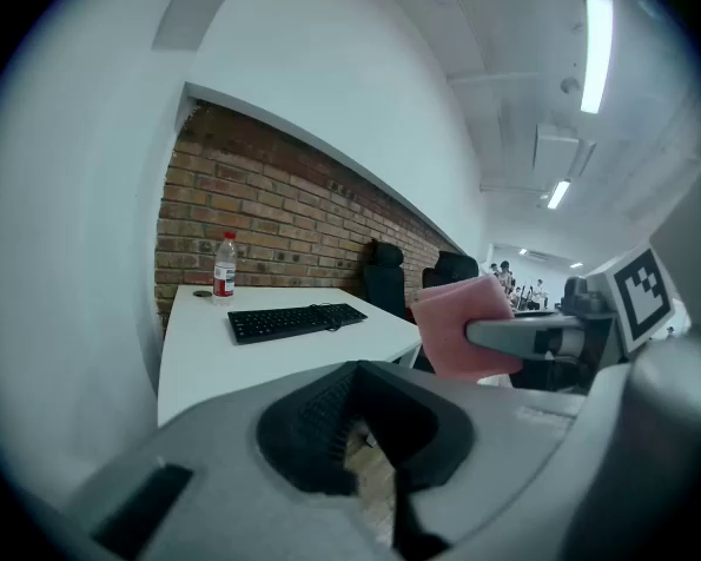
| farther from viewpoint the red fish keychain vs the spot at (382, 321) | No red fish keychain in this image |
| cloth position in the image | (461, 324) |
